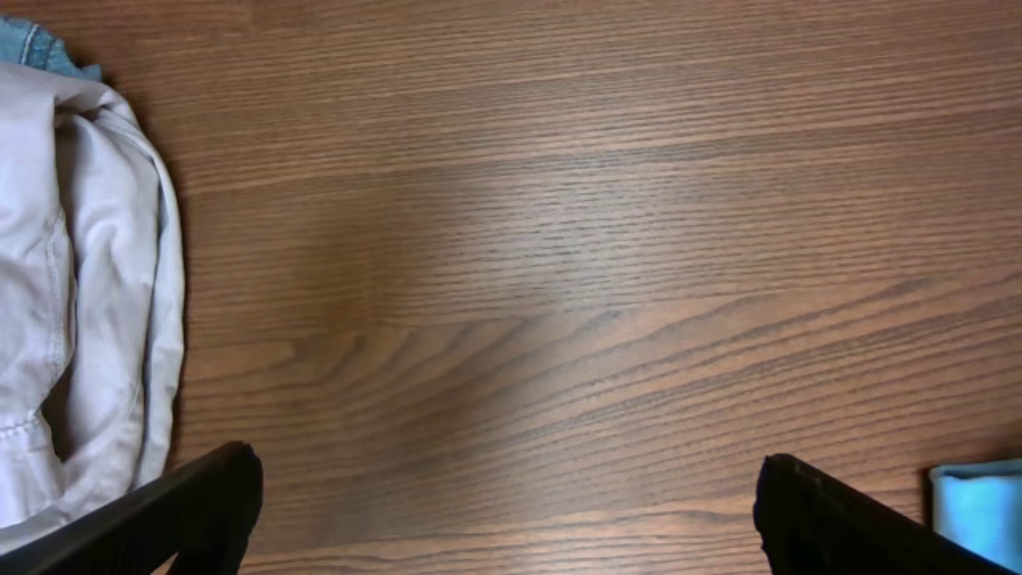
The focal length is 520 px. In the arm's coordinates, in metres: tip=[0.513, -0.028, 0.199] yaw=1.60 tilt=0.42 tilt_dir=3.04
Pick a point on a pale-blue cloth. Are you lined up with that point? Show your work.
Pale-blue cloth: at (978, 489)
Going straight down, the gripper lands at: (489, 335)
Offset right in the image ~ 0.290 m
Offset up in the image ~ -0.092 m
Image right, in the arm's axes = (cos(yaw), sin(yaw)) = (cos(1.60), sin(1.60)) = (-0.029, 1.000)
Image up, in the arm's axes = (-sin(yaw), cos(yaw)) = (-1.000, -0.029)
Move = offset right * image right + offset up * image up = 0.290 * (-0.029, 1.000) + (-0.092) * (-1.000, -0.029) = (0.084, 0.293) m
Goal = tip + move = (0.513, -0.028) + (0.084, 0.293) = (0.597, 0.265) m
Length of the move = sqrt(0.084**2 + 0.293**2) = 0.305 m
Lined up (within 0.02 m)? 0.305 >= 0.02, so no
